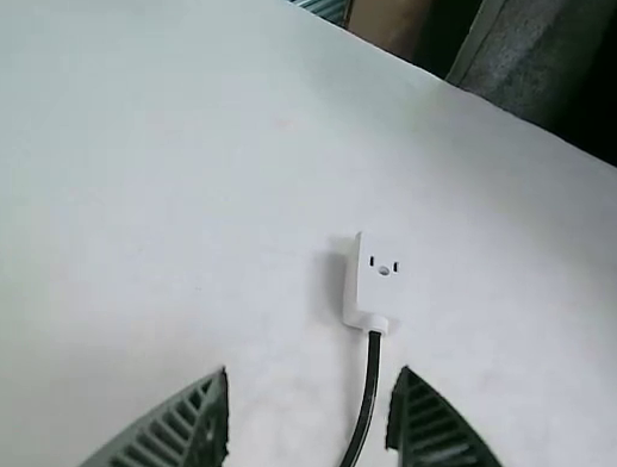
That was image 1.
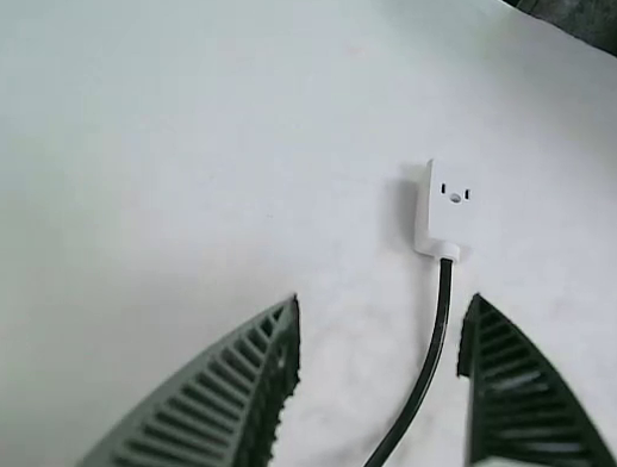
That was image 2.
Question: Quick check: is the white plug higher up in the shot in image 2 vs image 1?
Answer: Yes.

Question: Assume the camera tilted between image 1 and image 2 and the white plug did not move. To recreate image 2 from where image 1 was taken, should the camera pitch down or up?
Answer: Down.

